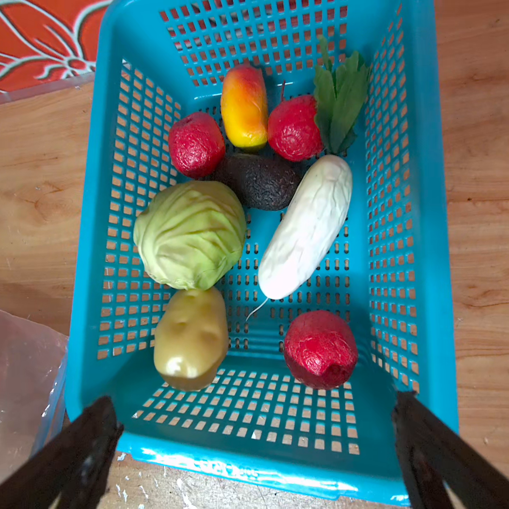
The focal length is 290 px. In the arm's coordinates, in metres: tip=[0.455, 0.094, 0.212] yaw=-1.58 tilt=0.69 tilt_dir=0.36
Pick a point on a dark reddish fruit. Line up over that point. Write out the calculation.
Dark reddish fruit: at (320, 342)
Where the gripper would land: (302, 343)
Offset right in the picture ≈ 0.014 m
Offset up in the picture ≈ 0.001 m
Picture right, in the arm's axes = (cos(yaw), sin(yaw)) = (cos(-1.58), sin(-1.58)) = (-0.009, -1.000)
Picture up, in the arm's axes = (-sin(yaw), cos(yaw)) = (1.000, -0.009)
Move = offset right · picture right + offset up · picture up = 0.014 · (-0.009, -1.000) + 0.001 · (1.000, -0.009) = (0.001, -0.014) m
New position = tip + move = (0.455, 0.094) + (0.001, -0.014) = (0.456, 0.080) m
Length of the move = √(0.001² + (-0.014)²) = 0.014 m
Lined up already (within 0.02 m)? 0.014 < 0.02, so yes
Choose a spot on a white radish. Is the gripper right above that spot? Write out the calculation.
White radish: at (309, 228)
Where the gripper would land: (302, 343)
Offset right in the picture ≈ 0.008 m
Offset up in the picture ≈ 0.086 m
Picture right, in the arm's axes = (cos(yaw), sin(yaw)) = (cos(-1.58), sin(-1.58)) = (-0.009, -1.000)
Picture up, in the arm's axes = (-sin(yaw), cos(yaw)) = (1.000, -0.009)
Move = offset right · picture right + offset up · picture up = 0.008 · (-0.009, -1.000) + 0.086 · (1.000, -0.009) = (0.086, -0.009) m
New position = tip + move = (0.455, 0.094) + (0.086, -0.009) = (0.541, 0.085) m
Length of the move = √(0.086² + (-0.009)²) = 0.086 m
Lined up (within 0.02 m)? 0.086 ≥ 0.02, so no
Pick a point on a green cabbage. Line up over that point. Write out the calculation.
Green cabbage: at (190, 227)
Where the gripper would land: (302, 343)
Offset right in the picture ≈ -0.079 m
Offset up in the picture ≈ 0.084 m
Picture right, in the arm's axes = (cos(yaw), sin(yaw)) = (cos(-1.58), sin(-1.58)) = (-0.009, -1.000)
Picture up, in the arm's axes = (-sin(yaw), cos(yaw)) = (1.000, -0.009)
Move = offset right · picture right + offset up · picture up = -0.079 · (-0.009, -1.000) + 0.084 · (1.000, -0.009) = (0.085, 0.078) m
New position = tip + move = (0.455, 0.094) + (0.085, 0.078) = (0.540, 0.172) m
Length of the move = √(0.085² + 0.078²) = 0.115 m
Lined up already (within 0.02 m)? 0.115 ≥ 0.02, so no
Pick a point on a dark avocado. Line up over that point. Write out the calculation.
Dark avocado: at (263, 181)
Where the gripper would land: (302, 343)
Offset right in the picture ≈ -0.031 m
Offset up in the picture ≈ 0.131 m
Picture right, in the arm's axes = (cos(yaw), sin(yaw)) = (cos(-1.58), sin(-1.58)) = (-0.009, -1.000)
Picture up, in the arm's axes = (-sin(yaw), cos(yaw)) = (1.000, -0.009)
Move = offset right · picture right + offset up · picture up = -0.031 · (-0.009, -1.000) + 0.131 · (1.000, -0.009) = (0.131, 0.030) m
New position = tip + move = (0.455, 0.094) + (0.131, 0.030) = (0.586, 0.124) m
Length of the move = √(0.131² + 0.030²) = 0.134 m
Lined up already (within 0.02 m)? 0.134 ≥ 0.02, so no
